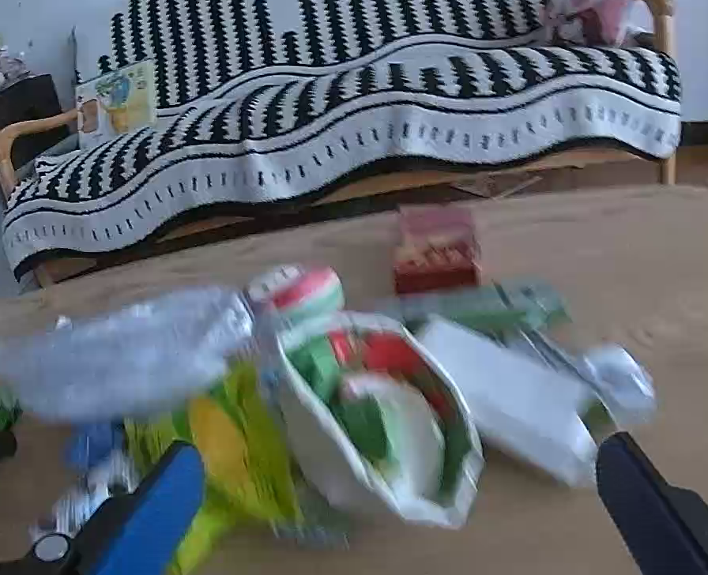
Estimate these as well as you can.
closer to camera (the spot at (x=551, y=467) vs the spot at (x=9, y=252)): spot at (x=551, y=467)
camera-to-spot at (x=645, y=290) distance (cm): 26.8
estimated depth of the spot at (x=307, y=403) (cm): 15.6
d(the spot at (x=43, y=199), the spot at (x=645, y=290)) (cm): 116.2
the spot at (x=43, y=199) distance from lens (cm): 95.2
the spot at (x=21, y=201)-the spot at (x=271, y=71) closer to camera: spot at (x=21, y=201)
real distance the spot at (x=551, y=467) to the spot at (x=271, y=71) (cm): 133.6
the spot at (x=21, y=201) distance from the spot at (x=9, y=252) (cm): 14.1
